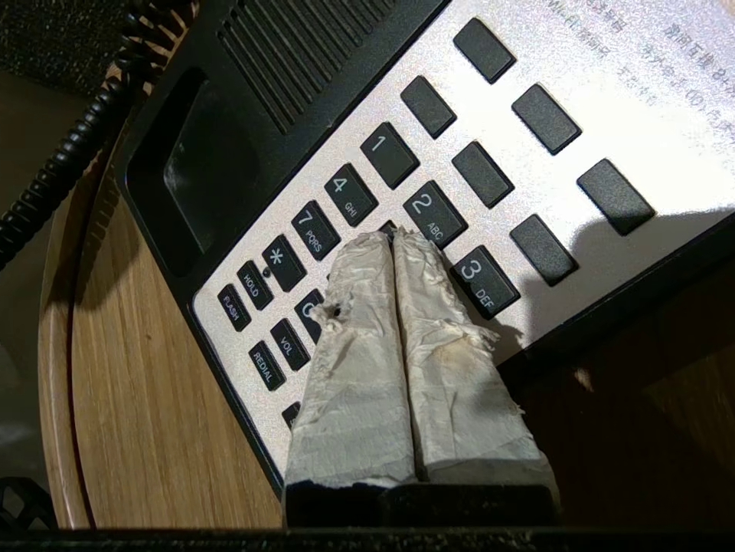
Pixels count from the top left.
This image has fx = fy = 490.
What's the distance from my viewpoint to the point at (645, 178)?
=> approx. 10.1 cm
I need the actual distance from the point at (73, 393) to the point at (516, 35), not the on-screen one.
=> approx. 26.8 cm
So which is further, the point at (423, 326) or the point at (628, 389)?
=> the point at (628, 389)
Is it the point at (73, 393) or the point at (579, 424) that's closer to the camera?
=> the point at (579, 424)
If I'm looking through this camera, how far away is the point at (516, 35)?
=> approx. 11.2 cm
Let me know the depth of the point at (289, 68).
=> approx. 14.4 cm
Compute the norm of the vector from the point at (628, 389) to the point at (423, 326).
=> approx. 8.6 cm
